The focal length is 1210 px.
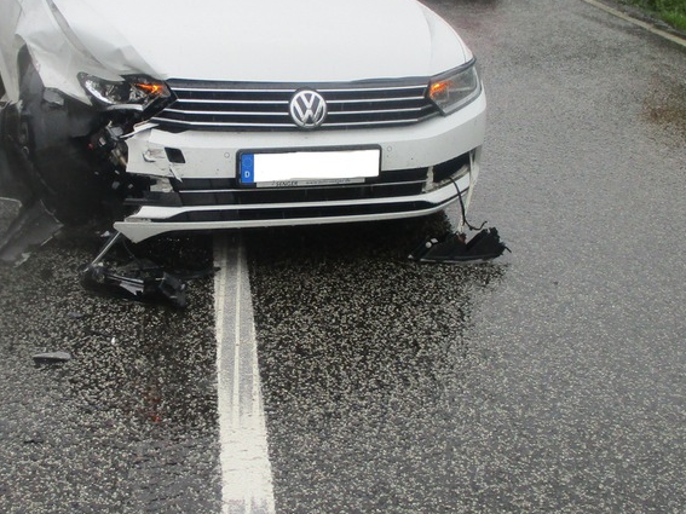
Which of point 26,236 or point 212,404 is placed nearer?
point 212,404

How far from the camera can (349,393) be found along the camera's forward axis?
4.12 metres

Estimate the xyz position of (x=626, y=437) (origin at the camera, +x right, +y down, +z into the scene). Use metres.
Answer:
(0.88, 0.56, 3.90)

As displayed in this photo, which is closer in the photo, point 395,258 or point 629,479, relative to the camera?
point 629,479

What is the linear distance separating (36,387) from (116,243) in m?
1.39

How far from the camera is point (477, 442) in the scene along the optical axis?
12.5ft

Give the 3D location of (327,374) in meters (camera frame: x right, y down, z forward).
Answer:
(-0.06, 0.41, 4.26)

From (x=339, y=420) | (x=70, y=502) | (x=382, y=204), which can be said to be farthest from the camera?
(x=382, y=204)

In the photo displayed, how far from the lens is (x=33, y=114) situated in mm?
4918

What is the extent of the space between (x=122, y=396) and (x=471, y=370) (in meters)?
1.23

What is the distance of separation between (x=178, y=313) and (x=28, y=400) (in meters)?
0.93

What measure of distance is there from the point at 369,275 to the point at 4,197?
1726mm

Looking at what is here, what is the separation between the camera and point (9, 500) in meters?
3.32

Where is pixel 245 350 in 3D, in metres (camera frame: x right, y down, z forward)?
(-0.36, 0.34, 4.42)

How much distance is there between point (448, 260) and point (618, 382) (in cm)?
131

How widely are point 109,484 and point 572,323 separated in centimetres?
209

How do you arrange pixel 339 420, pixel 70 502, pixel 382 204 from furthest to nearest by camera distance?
1. pixel 382 204
2. pixel 339 420
3. pixel 70 502

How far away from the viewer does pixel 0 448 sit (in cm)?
360

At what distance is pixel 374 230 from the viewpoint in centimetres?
587

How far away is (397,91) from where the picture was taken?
5034 millimetres

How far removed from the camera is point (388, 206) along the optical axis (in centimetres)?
508

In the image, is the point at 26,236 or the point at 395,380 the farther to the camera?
the point at 26,236

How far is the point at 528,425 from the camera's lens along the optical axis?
395 centimetres
